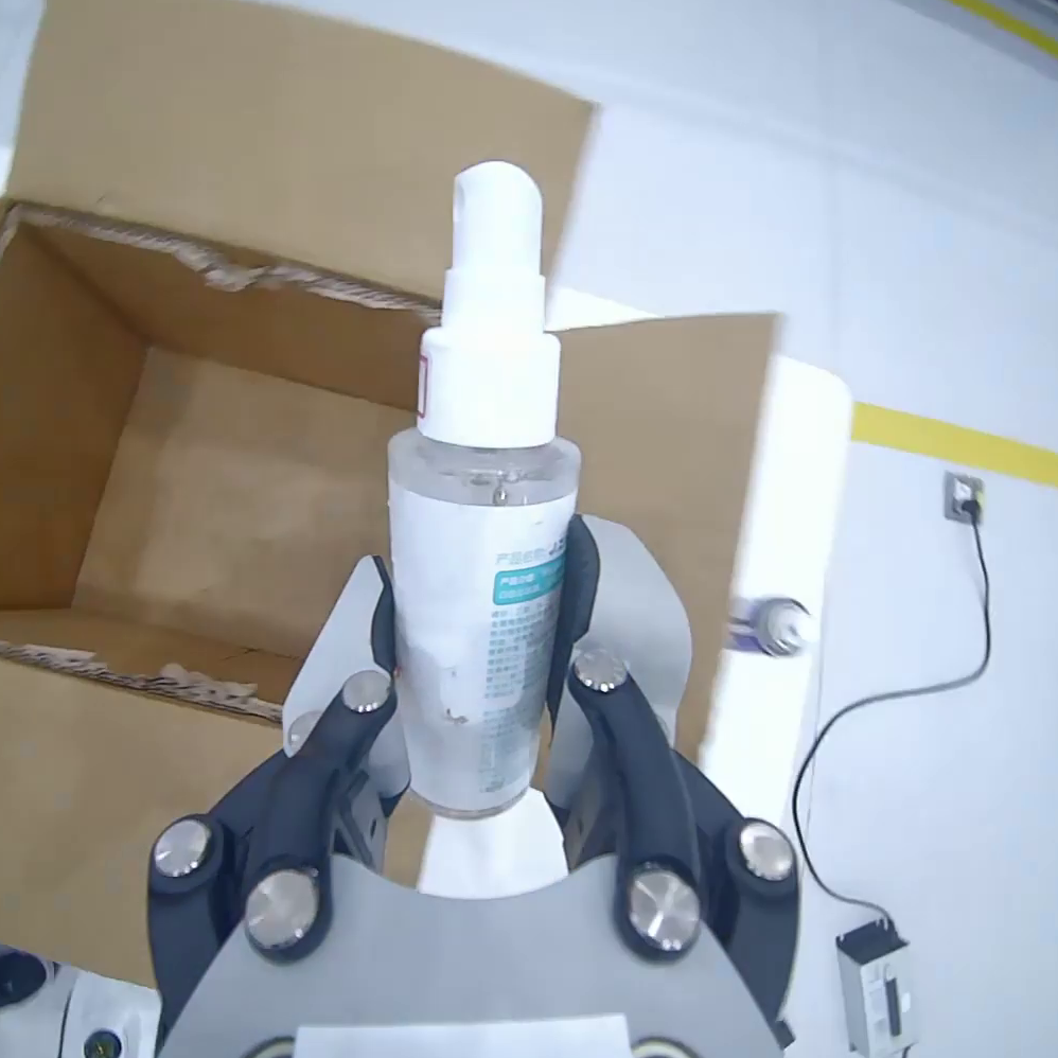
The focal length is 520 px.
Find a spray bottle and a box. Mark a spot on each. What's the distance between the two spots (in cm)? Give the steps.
Spray bottle: pixel (481, 401), depth ≈ 8.6 cm
Box: pixel (22, 401), depth ≈ 30.8 cm
Offset in the image plane ≈ 29.9 cm
Depth offset = 30.8 − 8.6 = 22.2 cm
Straight-line distance = √(offset in the image plane² + depth offset²) = √(29.9² + 22.2²) = 37.2 cm
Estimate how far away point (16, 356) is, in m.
0.295
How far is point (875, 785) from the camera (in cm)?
105.6
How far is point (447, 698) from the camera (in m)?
0.103
